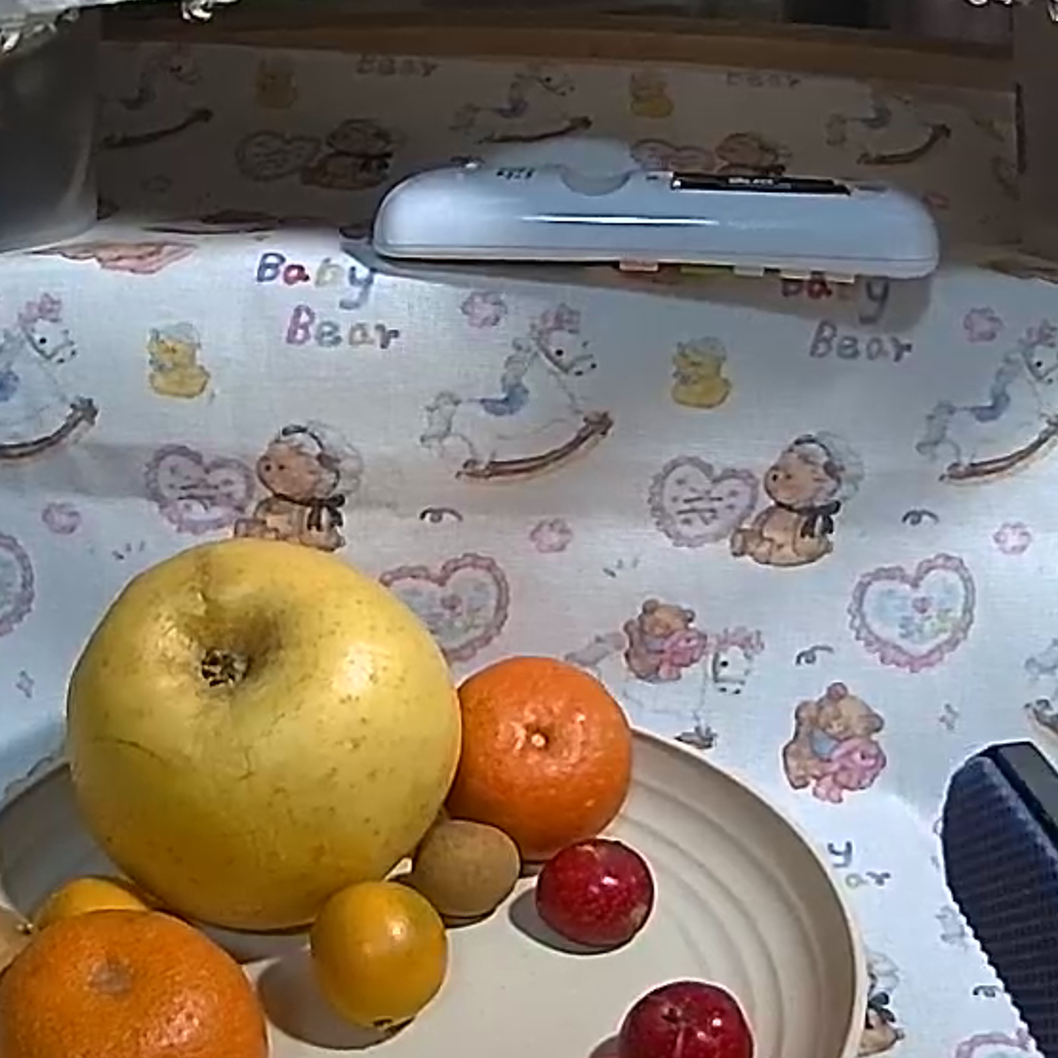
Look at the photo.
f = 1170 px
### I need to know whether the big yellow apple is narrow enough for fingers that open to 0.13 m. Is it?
Yep.

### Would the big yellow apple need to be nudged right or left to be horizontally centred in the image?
Right.

